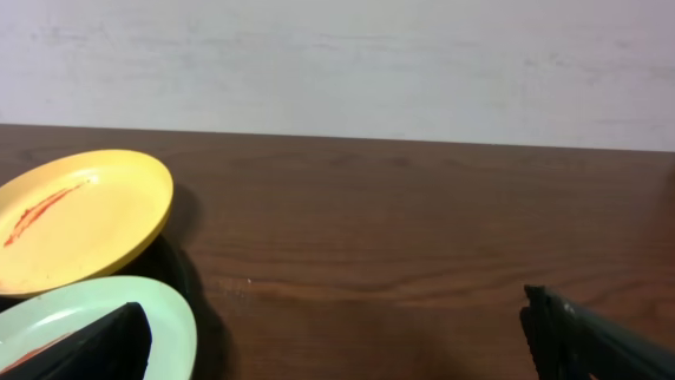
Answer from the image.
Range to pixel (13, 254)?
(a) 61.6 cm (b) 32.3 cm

(b)

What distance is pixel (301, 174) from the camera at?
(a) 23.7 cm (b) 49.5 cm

(b)

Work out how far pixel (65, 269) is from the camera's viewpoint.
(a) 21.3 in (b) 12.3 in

(b)

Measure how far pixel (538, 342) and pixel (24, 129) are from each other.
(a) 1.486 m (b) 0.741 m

(b)

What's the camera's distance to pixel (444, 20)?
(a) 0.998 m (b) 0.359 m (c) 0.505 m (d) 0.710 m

(c)

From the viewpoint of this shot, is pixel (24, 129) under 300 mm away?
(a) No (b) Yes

(a)

